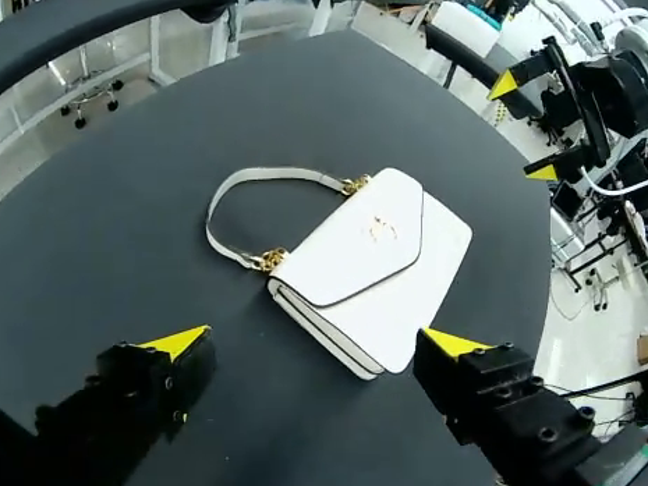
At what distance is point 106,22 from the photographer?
1.516 ft

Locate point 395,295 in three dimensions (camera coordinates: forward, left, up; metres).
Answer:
(0.248, -0.062, -0.046)

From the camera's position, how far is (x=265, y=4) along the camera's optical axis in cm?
255.5

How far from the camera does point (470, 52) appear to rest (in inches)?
41.29

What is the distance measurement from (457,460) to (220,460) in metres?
0.250

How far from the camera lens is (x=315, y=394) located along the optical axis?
244 millimetres

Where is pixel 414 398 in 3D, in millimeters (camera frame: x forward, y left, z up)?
(265, -95, -162)

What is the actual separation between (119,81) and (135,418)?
1953mm

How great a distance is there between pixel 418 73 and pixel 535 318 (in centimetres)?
62.6

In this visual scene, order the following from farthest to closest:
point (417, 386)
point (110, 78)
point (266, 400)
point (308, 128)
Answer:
point (110, 78), point (308, 128), point (417, 386), point (266, 400)

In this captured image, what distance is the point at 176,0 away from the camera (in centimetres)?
60.0

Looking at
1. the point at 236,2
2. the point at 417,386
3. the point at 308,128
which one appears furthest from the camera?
the point at 236,2

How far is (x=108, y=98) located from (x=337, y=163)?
1.671m

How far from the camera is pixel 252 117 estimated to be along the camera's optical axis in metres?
0.378

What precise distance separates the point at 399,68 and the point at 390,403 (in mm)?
692

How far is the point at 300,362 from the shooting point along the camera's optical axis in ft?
0.833

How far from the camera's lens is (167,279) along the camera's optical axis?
0.820 feet

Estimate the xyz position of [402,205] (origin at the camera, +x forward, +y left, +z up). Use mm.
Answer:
(299, -82, 39)

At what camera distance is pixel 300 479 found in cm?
20.0

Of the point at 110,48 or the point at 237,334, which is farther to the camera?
the point at 110,48

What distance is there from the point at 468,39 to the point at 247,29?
1.977 meters

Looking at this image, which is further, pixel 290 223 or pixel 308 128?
pixel 308 128

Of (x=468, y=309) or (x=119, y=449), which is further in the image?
(x=468, y=309)
